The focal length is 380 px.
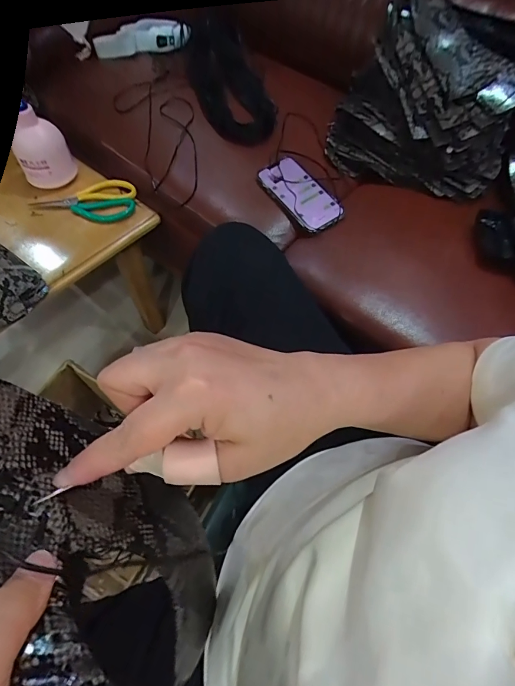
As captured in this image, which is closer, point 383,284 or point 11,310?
point 11,310

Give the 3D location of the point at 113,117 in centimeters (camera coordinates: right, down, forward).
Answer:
(-30.7, -48.0, 81.1)

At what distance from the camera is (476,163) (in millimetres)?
648

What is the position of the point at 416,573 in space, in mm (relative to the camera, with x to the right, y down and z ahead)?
(72, 104, 172)

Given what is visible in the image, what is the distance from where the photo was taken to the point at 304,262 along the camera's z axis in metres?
0.652

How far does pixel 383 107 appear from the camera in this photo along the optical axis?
0.703 metres

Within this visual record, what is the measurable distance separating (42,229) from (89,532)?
0.655m

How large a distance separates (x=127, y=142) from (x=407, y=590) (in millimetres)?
899

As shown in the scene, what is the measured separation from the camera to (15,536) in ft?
0.552

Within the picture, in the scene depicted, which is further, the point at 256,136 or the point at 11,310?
the point at 256,136

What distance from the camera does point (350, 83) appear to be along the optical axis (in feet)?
2.577

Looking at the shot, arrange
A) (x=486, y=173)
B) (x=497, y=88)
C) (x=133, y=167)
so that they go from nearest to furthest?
(x=497, y=88) < (x=486, y=173) < (x=133, y=167)

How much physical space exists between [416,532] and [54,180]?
81.1 centimetres

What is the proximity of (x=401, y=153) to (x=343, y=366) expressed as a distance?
22.93 inches

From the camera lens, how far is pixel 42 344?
1.003 m

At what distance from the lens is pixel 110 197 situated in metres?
0.715

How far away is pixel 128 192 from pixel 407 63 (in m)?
0.537

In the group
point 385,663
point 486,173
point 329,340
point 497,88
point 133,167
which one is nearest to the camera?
point 385,663

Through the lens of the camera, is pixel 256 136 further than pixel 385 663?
Yes

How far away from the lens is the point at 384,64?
673mm

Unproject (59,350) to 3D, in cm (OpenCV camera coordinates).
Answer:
(-52.9, 2.0, 101.8)

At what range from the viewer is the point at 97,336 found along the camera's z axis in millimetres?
1052

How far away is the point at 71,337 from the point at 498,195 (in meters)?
1.027
